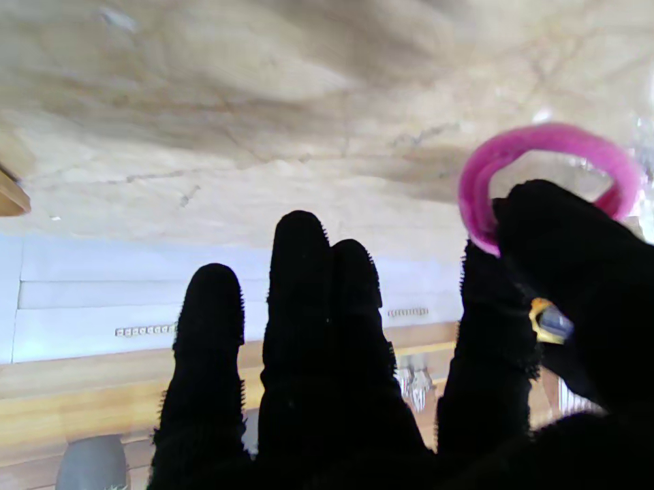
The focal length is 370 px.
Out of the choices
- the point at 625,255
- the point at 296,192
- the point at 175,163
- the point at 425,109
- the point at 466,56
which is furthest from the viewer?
the point at 296,192

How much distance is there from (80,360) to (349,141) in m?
0.38

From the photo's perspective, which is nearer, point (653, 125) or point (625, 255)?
point (625, 255)

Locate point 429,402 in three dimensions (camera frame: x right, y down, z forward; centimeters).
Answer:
(15.5, 23.8, 54.7)

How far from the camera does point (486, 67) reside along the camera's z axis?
11.5 cm

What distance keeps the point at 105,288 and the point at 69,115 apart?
31.3 cm

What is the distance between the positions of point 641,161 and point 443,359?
1.509 ft

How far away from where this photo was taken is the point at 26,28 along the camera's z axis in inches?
4.18

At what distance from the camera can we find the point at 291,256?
111mm

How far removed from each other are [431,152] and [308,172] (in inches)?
2.70

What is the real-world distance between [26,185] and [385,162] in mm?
211

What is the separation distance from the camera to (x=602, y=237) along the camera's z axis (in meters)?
0.06

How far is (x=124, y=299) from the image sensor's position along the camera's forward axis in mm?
427

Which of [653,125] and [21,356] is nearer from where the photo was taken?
[653,125]

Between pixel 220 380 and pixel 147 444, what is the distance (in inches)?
15.00

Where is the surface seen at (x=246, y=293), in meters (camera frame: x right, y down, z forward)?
(-0.100, 0.062, 0.485)

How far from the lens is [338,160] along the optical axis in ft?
0.63

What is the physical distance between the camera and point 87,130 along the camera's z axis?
16.5 centimetres

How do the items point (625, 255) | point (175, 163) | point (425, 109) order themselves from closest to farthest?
point (625, 255) < point (425, 109) < point (175, 163)

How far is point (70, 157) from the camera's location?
0.19 meters

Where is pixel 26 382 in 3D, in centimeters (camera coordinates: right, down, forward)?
(-28.0, 12.9, 37.7)

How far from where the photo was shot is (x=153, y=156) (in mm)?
192

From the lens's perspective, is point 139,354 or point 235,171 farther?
point 139,354
